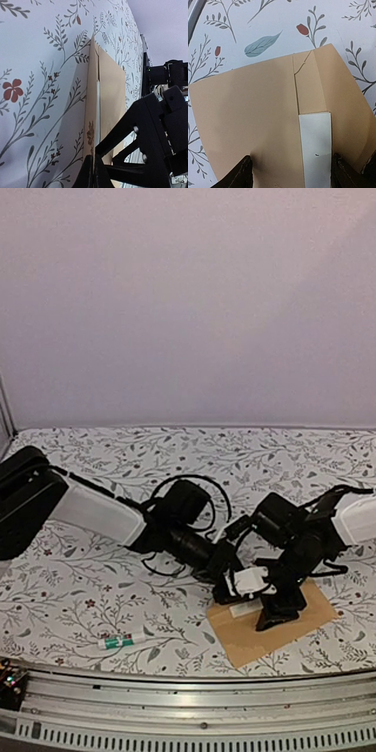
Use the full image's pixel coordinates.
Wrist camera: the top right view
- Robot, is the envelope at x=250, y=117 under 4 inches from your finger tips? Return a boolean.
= True
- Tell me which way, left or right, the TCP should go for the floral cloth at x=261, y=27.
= left
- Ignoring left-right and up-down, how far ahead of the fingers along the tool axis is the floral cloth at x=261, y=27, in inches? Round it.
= 2
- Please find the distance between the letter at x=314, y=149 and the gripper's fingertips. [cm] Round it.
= 2
